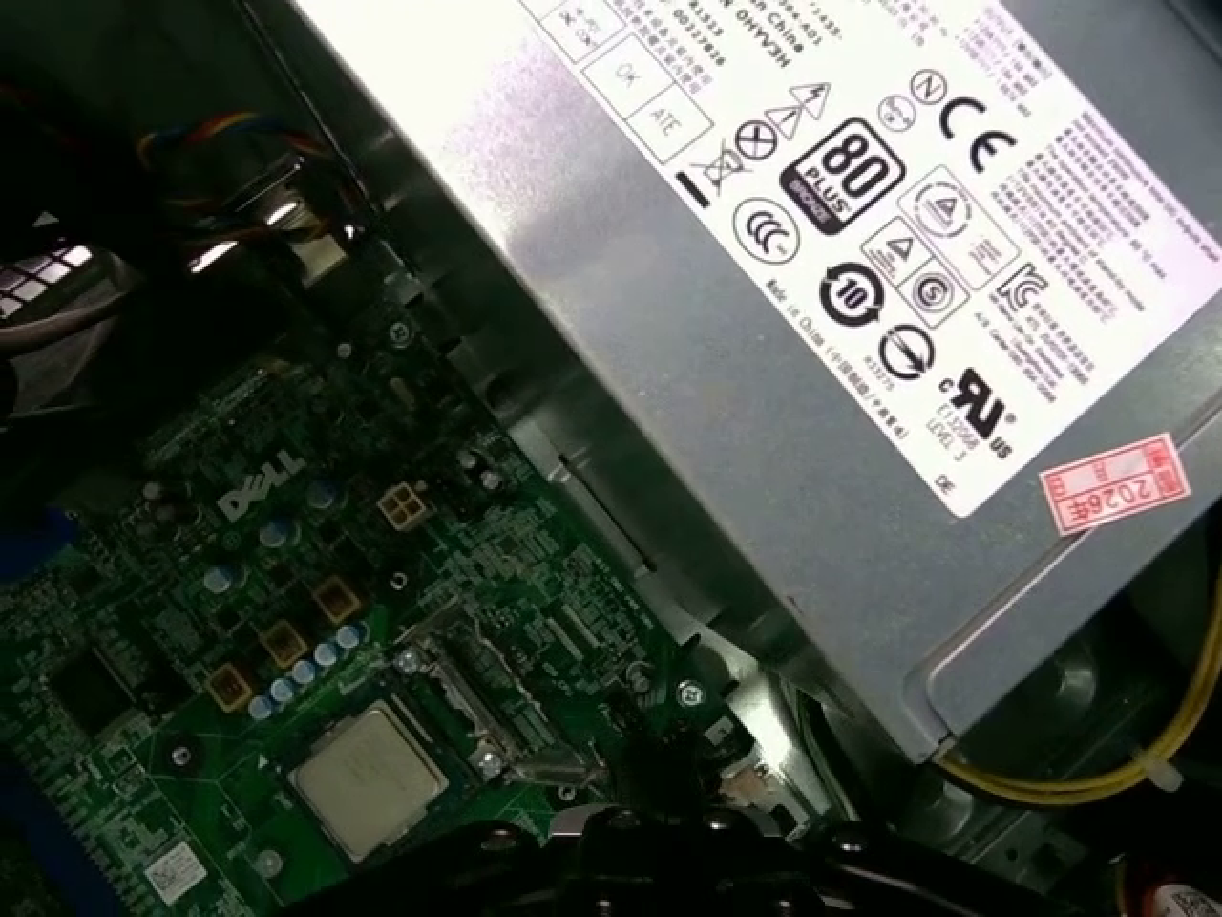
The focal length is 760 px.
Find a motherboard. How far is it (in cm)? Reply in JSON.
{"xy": [325, 639], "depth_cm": 20.8}
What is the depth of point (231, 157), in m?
0.165
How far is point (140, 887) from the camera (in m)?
0.202
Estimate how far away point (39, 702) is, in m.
0.205
